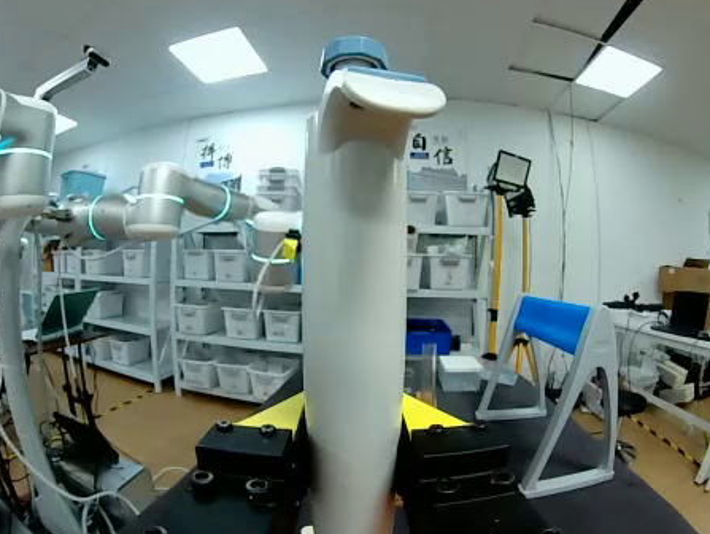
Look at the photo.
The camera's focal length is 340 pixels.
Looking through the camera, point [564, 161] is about 8.3 ft away.
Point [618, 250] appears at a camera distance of 8.0 ft.
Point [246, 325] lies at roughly 7.6 ft from the camera.
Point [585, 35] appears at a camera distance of 4.6 ft.
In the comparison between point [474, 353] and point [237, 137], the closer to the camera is point [474, 353].
